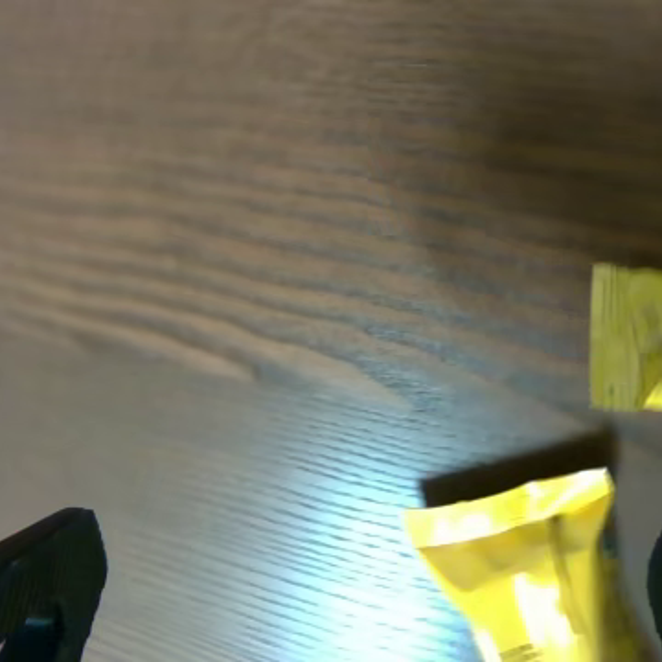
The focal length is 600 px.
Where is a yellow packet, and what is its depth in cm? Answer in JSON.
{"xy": [521, 563], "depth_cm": 17.6}
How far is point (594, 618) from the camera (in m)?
0.170
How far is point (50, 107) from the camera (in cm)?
23.5
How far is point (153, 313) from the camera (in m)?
0.229
